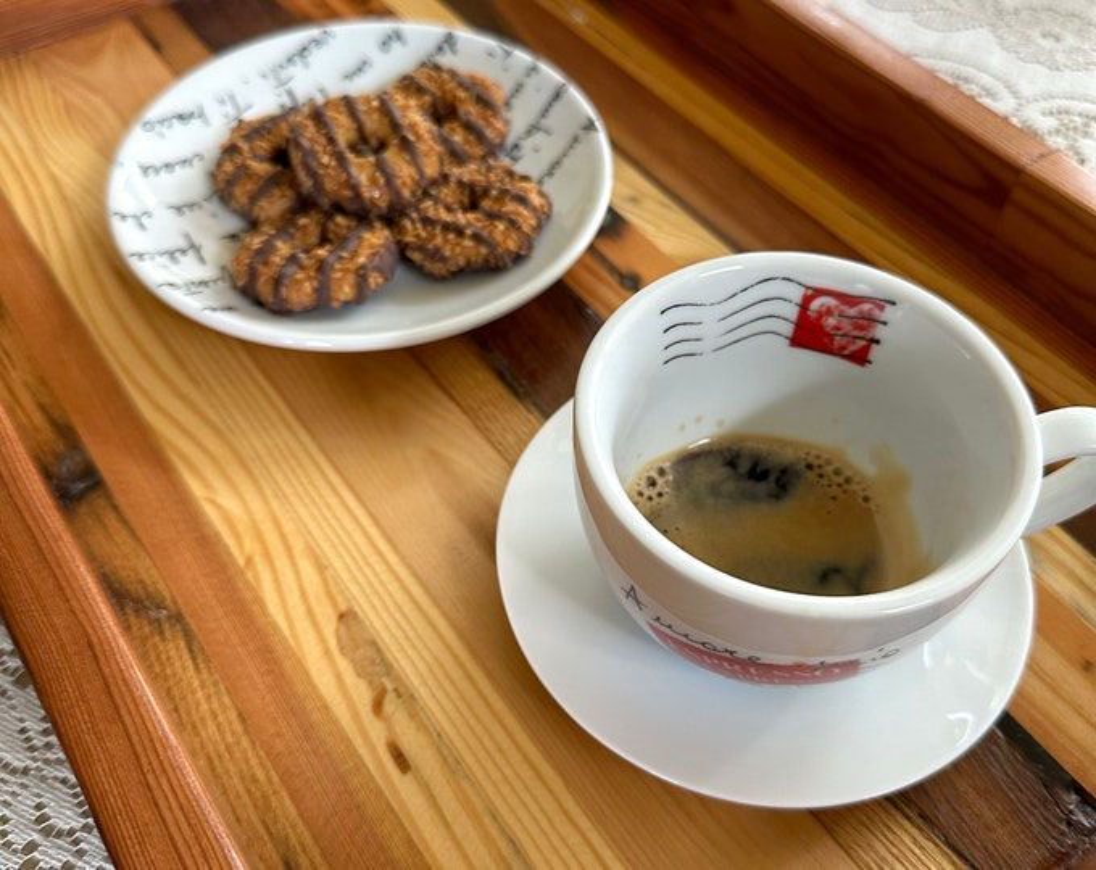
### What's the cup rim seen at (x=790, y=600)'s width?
Probably around 0.092 m.

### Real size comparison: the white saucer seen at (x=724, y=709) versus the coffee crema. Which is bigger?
The white saucer is the bigger object.

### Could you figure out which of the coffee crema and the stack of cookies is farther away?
the stack of cookies

